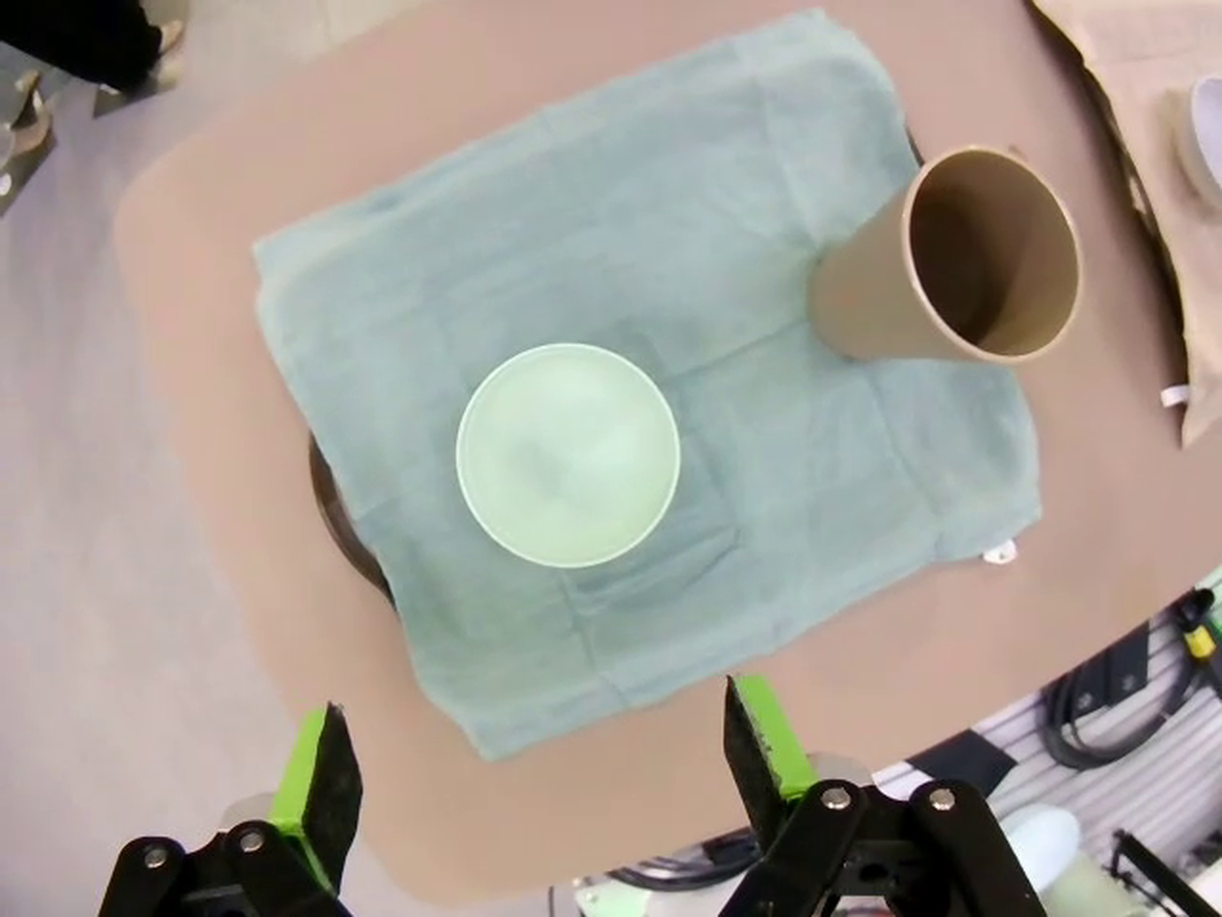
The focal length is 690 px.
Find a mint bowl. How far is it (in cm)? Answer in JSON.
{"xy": [568, 453], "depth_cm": 39.4}
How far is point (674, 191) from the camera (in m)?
0.380
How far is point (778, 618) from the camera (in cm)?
39.9
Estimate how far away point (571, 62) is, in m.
0.379
